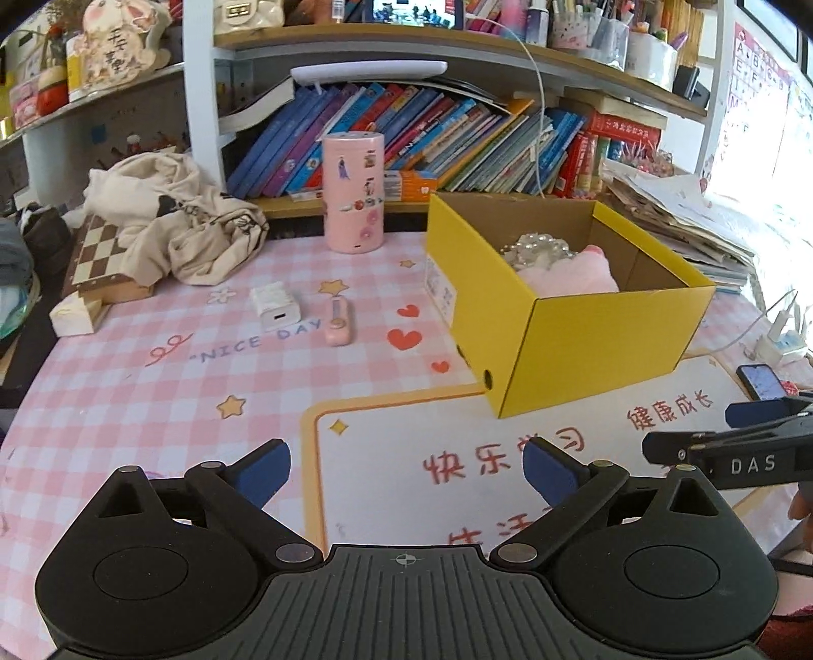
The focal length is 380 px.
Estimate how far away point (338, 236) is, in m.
0.50
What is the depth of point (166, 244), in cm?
40.9
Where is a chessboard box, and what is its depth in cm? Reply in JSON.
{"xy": [96, 260], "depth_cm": 38.0}
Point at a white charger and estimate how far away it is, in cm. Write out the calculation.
Position in the image: (277, 304)
Edges: (256, 311), (295, 299)
Apparent size = sqrt((295 - 256)^2 + (311 - 299)^2) = 41 px
Actual size ≈ 4.2 cm
Depth = focal length * actual size / apparent size = 380 * 4.2 / 41 = 38.9 cm
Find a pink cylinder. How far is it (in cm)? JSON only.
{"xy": [353, 193], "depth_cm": 45.9}
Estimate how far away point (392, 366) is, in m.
0.35
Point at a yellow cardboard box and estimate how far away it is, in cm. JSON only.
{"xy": [599, 345], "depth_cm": 27.8}
